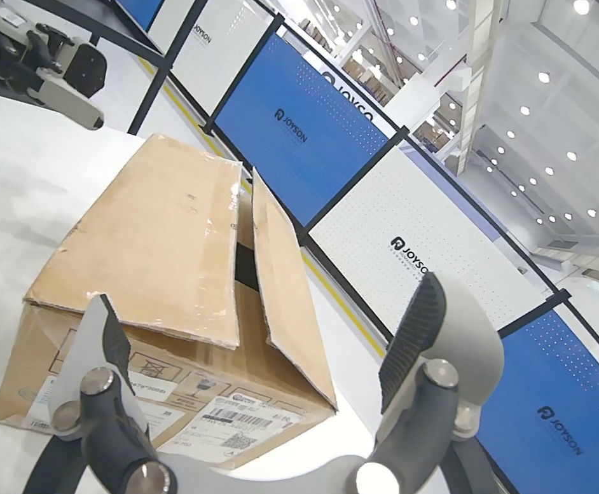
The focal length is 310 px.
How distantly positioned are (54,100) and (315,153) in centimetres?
250.3

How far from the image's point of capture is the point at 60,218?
388 millimetres

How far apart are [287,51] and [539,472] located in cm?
374.3

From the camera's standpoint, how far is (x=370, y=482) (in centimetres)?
5.4

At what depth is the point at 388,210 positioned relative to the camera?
2442 millimetres

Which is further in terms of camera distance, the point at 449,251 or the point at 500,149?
the point at 500,149

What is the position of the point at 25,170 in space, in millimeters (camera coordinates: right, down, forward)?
(-390, -108, 401)

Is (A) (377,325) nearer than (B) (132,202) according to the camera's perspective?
No

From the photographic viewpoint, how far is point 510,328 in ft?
6.99

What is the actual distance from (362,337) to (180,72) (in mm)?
2875

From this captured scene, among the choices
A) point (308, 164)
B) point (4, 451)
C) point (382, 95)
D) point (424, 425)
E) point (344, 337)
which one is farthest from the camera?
point (382, 95)

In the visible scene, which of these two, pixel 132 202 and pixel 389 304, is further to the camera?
pixel 389 304

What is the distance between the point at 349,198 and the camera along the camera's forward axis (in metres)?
2.56

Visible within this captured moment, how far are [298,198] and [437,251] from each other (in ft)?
3.90

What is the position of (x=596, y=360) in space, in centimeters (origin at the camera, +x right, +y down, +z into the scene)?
(189.9, 72.3, 194.1)

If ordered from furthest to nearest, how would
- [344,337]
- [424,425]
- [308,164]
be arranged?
[308,164] > [344,337] > [424,425]

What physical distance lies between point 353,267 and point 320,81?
61.30 inches

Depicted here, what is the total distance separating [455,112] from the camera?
658.9cm

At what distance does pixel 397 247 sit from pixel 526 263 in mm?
842

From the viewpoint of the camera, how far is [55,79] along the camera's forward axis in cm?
22.7

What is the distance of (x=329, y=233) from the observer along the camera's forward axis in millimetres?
2649

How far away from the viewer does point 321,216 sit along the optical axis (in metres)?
2.66

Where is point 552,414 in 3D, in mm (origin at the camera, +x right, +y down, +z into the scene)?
(1715, 1134, 2045)
